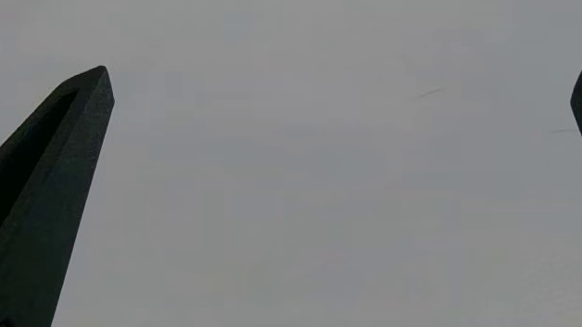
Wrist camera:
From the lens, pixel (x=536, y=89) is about 32.6 centimeters away.
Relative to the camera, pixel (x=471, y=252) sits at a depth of 25.4 centimeters.
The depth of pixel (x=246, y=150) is 28.7 centimeters.
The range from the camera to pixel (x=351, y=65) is 33.2 centimeters.
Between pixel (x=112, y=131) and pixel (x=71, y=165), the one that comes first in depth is pixel (x=71, y=165).
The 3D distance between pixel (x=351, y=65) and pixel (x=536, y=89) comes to 9.9 centimeters.
